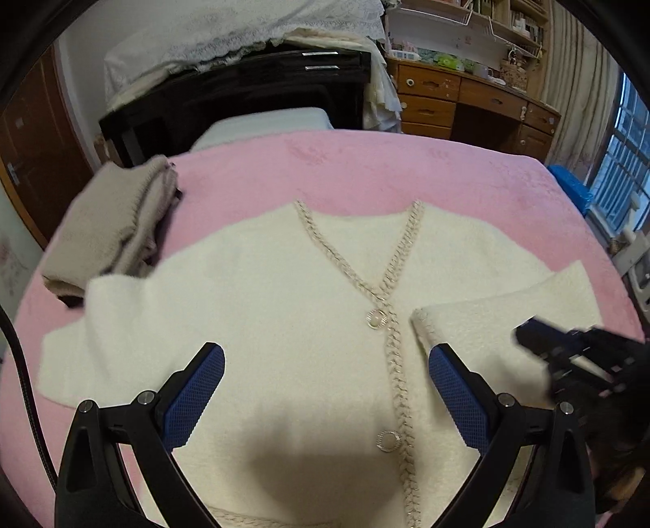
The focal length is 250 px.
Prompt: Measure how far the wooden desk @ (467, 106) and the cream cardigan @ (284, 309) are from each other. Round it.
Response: Measured point to point, the wooden desk @ (467, 106) and the cream cardigan @ (284, 309) are 55 inches apart.

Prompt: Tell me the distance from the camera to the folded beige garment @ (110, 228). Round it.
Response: The camera sees the folded beige garment @ (110, 228) at a depth of 11 inches.

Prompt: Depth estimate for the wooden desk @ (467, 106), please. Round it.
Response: Measured from the camera, the wooden desk @ (467, 106) is 36 inches away.

